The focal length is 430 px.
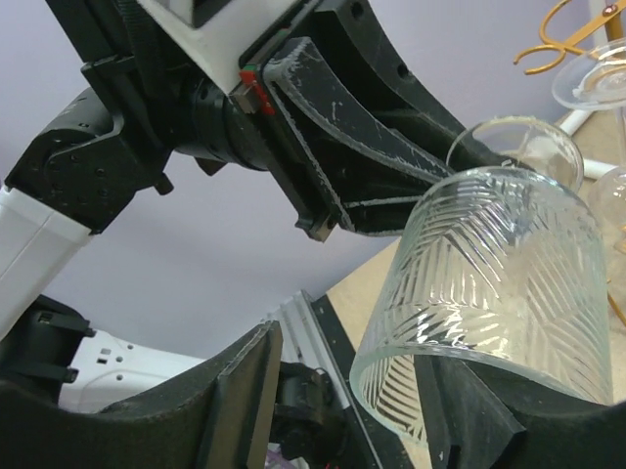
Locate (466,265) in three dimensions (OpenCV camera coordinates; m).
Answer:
(0.040, 0.008, 0.109)

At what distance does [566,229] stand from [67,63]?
567 millimetres

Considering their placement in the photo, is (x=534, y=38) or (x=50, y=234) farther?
(x=534, y=38)

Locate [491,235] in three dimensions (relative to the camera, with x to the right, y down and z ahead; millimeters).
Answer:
(49, 0, 113)

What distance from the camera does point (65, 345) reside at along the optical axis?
403mm

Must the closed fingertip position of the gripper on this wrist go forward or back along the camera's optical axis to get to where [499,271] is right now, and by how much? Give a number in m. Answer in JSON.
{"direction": "back", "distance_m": 0.043}

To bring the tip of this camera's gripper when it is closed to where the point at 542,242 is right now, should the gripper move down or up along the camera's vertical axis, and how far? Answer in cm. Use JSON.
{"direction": "up", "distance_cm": 2.6}

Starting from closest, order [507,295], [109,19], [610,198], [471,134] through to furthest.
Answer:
[507,295] → [471,134] → [109,19] → [610,198]

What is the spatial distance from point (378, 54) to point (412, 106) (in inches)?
1.04

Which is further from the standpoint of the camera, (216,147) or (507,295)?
(216,147)

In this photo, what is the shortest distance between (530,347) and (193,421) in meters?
0.071

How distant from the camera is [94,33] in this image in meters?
0.218

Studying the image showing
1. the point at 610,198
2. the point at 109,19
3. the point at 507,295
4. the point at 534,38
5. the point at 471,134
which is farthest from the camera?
the point at 534,38

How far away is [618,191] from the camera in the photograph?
27.8 cm

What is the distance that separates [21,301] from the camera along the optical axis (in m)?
0.330

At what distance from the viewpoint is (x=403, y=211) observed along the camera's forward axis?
0.669ft

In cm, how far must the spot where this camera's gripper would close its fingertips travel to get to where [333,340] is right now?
55.1

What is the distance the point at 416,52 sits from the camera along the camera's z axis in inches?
24.69

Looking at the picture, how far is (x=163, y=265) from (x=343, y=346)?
1.012 ft

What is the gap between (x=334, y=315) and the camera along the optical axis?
71.6cm

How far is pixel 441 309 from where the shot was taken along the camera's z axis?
0.101 metres

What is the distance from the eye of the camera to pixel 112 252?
0.654 metres

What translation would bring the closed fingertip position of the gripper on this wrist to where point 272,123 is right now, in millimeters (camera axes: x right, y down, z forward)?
(-29, -74, 32)

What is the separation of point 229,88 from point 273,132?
0.025m

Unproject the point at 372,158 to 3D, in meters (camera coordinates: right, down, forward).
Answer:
(0.025, -0.031, 0.174)

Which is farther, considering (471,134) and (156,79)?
(156,79)

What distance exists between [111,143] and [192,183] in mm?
406
